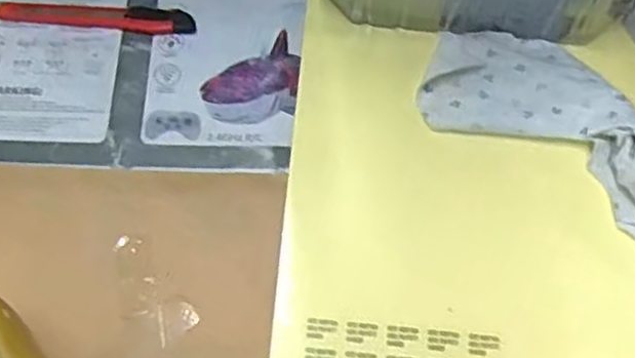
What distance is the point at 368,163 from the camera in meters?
0.414

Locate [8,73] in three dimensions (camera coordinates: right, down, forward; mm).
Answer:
(-186, -64, 435)

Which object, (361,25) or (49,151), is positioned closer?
(49,151)

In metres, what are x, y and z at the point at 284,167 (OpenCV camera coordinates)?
(-0.019, -0.006, 0.416)

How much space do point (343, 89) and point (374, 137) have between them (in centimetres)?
3.7

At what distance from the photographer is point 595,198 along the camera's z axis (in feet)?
1.343

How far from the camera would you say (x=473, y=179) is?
41.3cm

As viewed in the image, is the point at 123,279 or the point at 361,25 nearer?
the point at 123,279

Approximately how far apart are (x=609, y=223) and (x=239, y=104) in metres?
0.214

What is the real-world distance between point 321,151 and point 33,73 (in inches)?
7.11

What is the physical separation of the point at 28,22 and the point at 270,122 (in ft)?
0.569

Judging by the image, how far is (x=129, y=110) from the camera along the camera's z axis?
16.82 inches

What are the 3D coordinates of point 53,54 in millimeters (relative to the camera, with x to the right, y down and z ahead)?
(-162, -76, 446)

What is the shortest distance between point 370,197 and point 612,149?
0.441ft

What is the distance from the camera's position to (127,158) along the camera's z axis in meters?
0.413

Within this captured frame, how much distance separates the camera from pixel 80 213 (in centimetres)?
38.1

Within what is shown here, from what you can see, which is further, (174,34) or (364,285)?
(174,34)

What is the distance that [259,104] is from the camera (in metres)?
0.435

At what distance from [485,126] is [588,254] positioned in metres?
0.088

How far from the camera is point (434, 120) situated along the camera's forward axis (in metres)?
0.426

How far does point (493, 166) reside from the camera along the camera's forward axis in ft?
1.365
